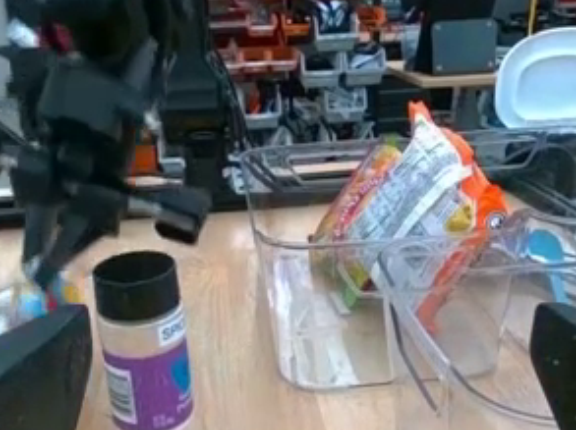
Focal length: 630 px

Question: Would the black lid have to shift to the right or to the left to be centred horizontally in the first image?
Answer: Right.

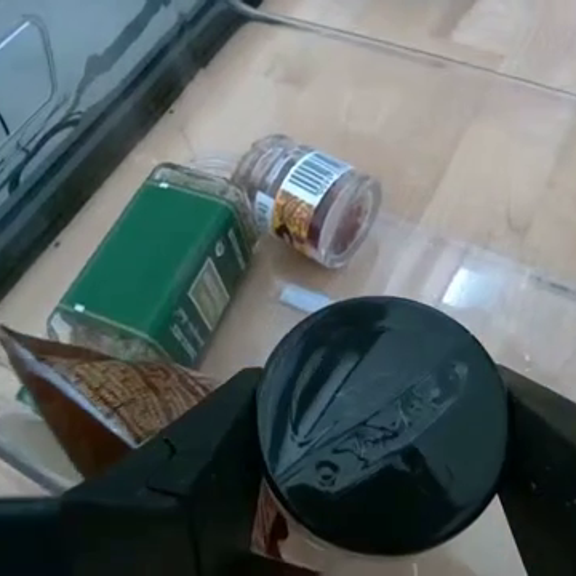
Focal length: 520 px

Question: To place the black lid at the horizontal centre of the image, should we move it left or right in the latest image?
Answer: Left.

